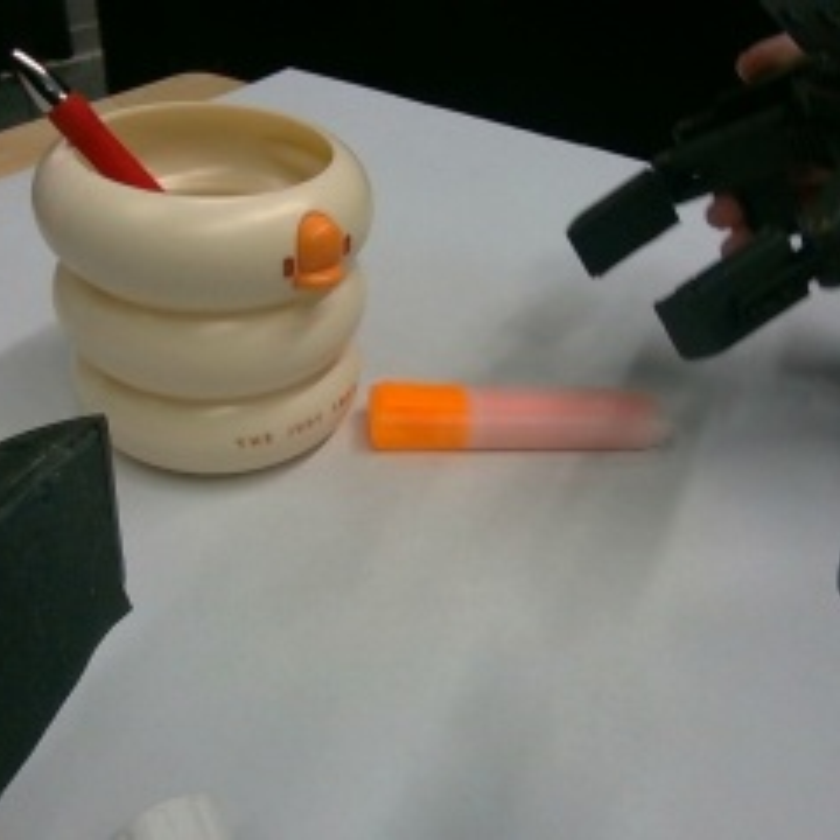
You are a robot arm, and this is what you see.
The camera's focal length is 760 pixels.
> Any idea how far the holder at (x=201, y=288) is from the highlighter at (x=516, y=418)? Measure in cm.
The actual distance between the holder and the highlighter is close to 12.8 centimetres.
> What depth does the camera see the holder at? Measure in cm.
In this image, the depth of the holder is roughly 21.0 centimetres.
> Depth estimate for the highlighter, please. Measure in cm.
The picture puts the highlighter at a depth of 28.5 centimetres.
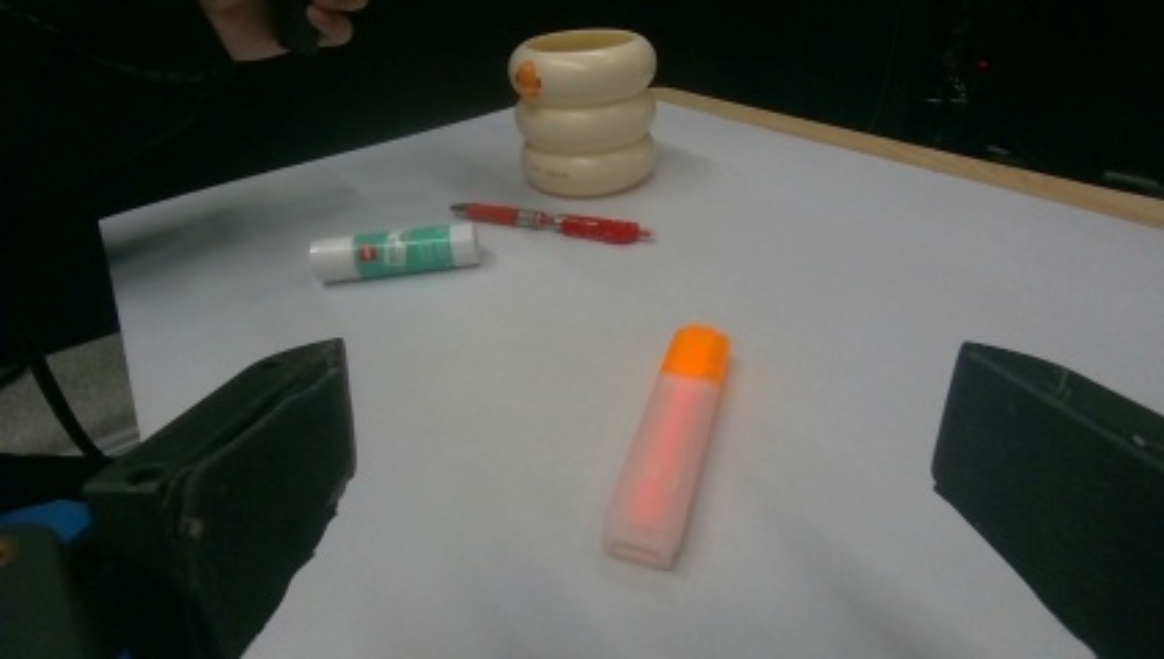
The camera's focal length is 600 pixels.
> What depth does the camera see the orange highlighter at? Measure in cm.
In this image, the depth of the orange highlighter is roughly 21.7 centimetres.
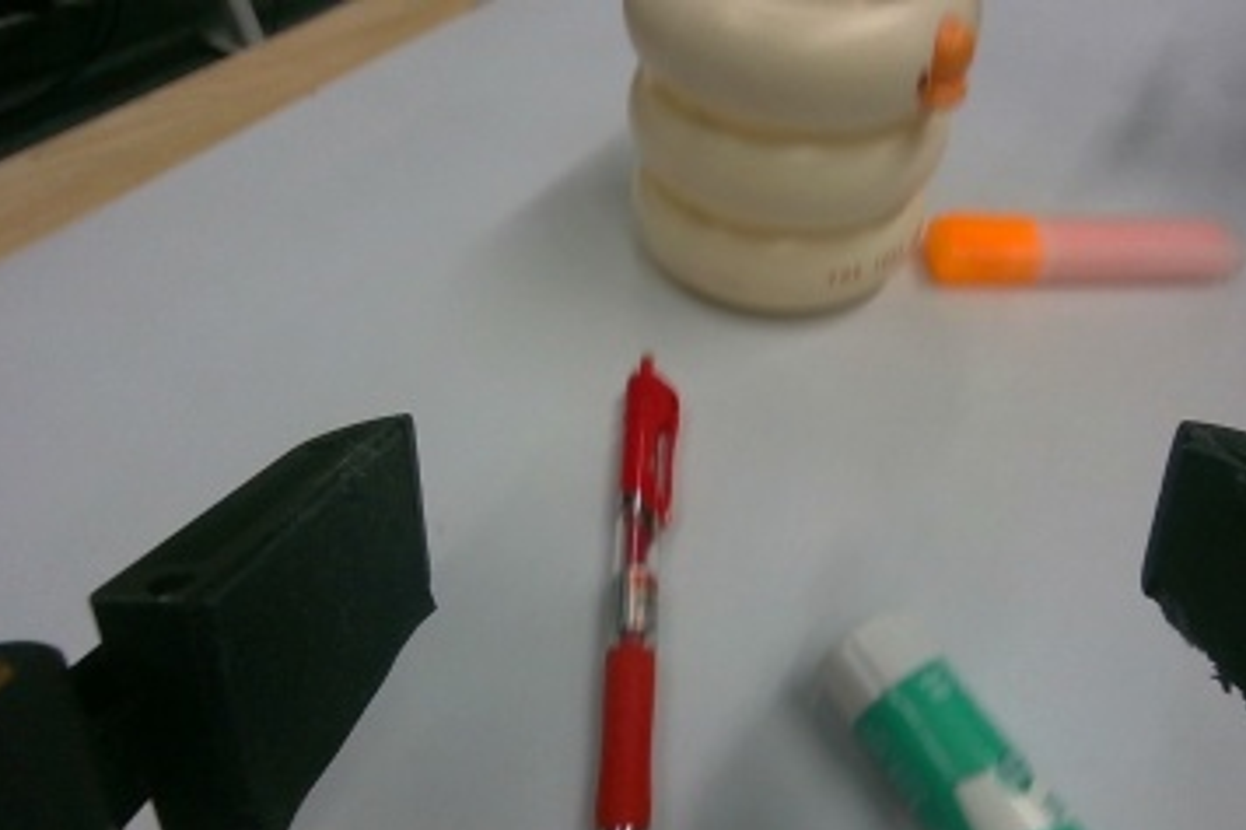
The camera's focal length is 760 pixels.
> What depth does the camera see the orange highlighter at? Measure in cm.
In this image, the depth of the orange highlighter is roughly 27.0 centimetres.
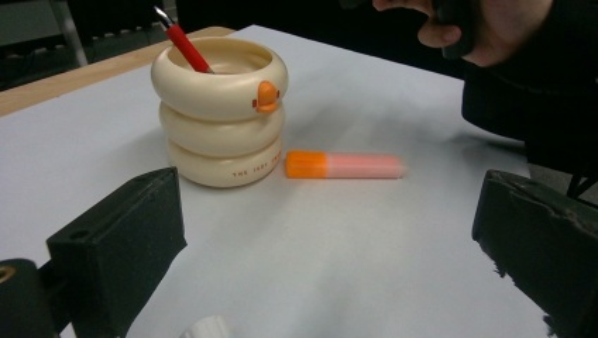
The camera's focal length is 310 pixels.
> What depth does the camera see the cream ringed pen holder at? Measure in cm.
In this image, the depth of the cream ringed pen holder is roughly 21.0 centimetres.
